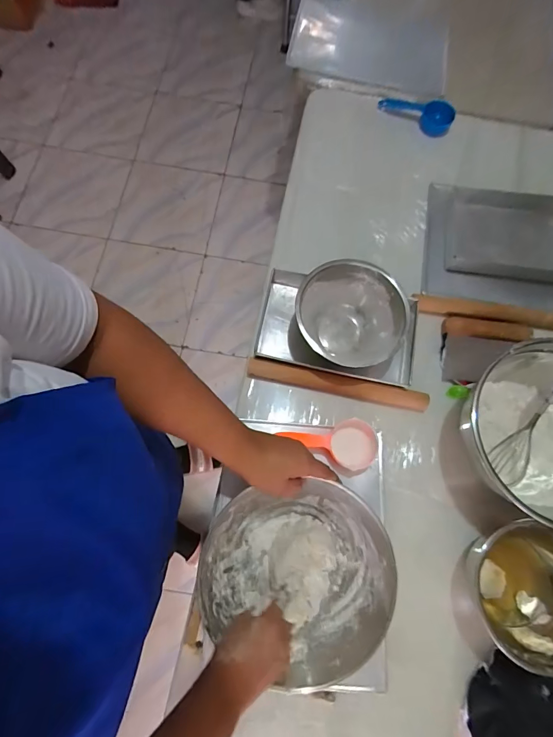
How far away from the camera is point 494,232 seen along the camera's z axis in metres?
0.745

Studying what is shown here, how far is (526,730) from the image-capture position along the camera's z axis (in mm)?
494

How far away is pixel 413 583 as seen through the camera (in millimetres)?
552

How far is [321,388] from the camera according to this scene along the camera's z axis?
624 mm

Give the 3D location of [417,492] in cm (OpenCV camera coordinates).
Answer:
(22.4, 19.7, 59.0)

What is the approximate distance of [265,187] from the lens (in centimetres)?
162.5

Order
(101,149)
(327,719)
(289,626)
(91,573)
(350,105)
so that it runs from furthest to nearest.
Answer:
(101,149) > (350,105) > (327,719) > (289,626) > (91,573)

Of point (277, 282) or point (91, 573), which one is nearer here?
point (91, 573)

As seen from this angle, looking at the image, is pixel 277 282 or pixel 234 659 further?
pixel 277 282

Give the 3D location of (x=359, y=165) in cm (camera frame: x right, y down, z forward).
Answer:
(18.9, -45.9, 84.1)

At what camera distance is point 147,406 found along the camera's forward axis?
1.254ft

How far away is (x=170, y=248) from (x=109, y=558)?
1.465 metres

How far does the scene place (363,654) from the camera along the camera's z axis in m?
0.449

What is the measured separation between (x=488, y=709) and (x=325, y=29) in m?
1.228

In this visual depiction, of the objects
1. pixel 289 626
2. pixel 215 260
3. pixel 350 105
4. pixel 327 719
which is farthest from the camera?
pixel 215 260

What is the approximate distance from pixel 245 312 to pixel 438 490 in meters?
1.037

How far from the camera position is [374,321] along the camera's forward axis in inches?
25.70

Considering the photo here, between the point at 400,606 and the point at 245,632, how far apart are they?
269 millimetres

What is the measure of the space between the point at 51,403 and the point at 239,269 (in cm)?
134.0

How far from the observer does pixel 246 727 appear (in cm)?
49.8

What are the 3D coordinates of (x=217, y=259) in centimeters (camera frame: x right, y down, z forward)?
(-24.0, -43.9, 149.6)

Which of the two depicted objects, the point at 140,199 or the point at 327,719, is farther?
the point at 140,199

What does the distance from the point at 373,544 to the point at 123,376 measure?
390mm
